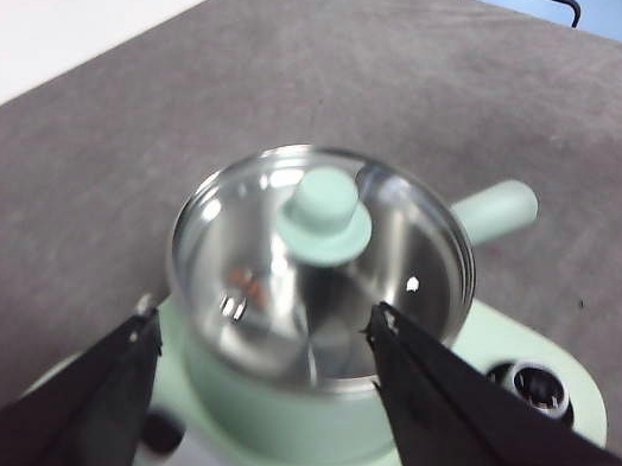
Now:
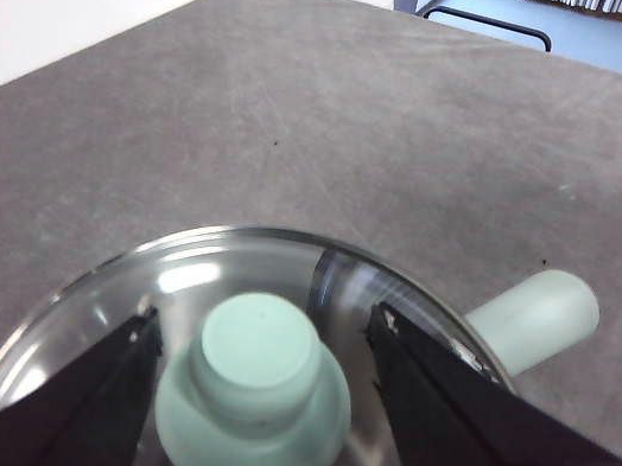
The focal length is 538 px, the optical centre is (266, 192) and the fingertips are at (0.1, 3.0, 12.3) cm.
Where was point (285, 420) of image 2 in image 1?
[339, 225]
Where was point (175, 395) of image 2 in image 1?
[284, 219]
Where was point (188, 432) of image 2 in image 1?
[293, 231]
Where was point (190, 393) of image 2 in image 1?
[293, 216]
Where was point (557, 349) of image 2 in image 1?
[505, 229]
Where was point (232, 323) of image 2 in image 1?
[315, 180]
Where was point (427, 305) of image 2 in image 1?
[421, 192]
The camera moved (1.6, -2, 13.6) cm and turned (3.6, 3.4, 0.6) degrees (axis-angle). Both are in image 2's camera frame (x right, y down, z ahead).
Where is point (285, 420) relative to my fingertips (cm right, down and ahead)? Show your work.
In image 1: (339, 225)
Lens distortion: small
With the camera's turn undone = (339, 225) rotated by (-3.6, -3.4, -0.6) degrees = (308, 258)
Shift in y = 258 − 420 = -162 px
Pixels from centre = 258 − 192 = 66 px
Depth = (focal length × move down − pixels from centre × move ahead) / shift = (538 × (-2) − 66 × 13.6) / (-162) = (-1076 − 897.6) / (-162) = -1973.6 / (-162) = 12.2 cm
Right of the camera = (x − centre x) × depth / focal length = (285 − 266) × 12.2 / 538 = 0.4 cm
Down from the camera = (y − centre y) × depth / focal length = (420 − 192) × 12.2 / 538 = 5.2 cm
Offset = (right, down, depth) − fingertips = (0.4, 5.2, 12.2) − (0.1, 3.0, 12.3) = (0.3, 2.2, -0.1) cm
Would closing now pinch that exact spot? no
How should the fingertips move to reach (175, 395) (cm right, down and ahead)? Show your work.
In image 1: (284, 219)
Lens distortion: small
With the camera's turn undone = (284, 219) rotated by (-3.6, -3.4, -0.6) degrees = (253, 253)
Shift in y = 253 − 395 = -142 px
Pixels from centre = 253 − 192 = 61 px
Depth = (focal length × move down − pixels from centre × move ahead) / shift = (538 × (-2) − 61 × 13.6) / (-142) = (-1076 − 829.6) / (-142) = -1905.6 / (-142) = 13.4 cm
Right of the camera = (x − centre x) × depth / focal length = (175 − 266) × 13.4 / 538 = -2.3 cm
Down from the camera = (y − centre y) × depth / focal length = (395 − 192) × 13.4 / 538 = 5.1 cm
Offset = (right, down, depth) − fingertips = (-2.3, 5.1, 13.4) − (0.1, 3.0, 12.3) = (-2.4, 2.1, 1.1) cm
Would closing now pinch that exact spot? no
